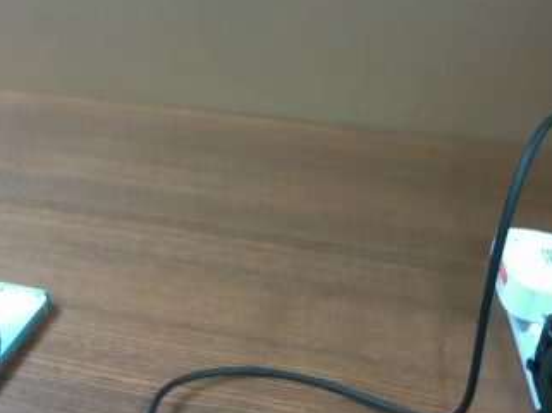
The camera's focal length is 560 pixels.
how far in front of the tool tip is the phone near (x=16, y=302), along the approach Approximately 19.9 centimeters.
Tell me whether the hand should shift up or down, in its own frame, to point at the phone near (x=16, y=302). Down.
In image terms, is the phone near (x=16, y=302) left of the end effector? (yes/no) yes
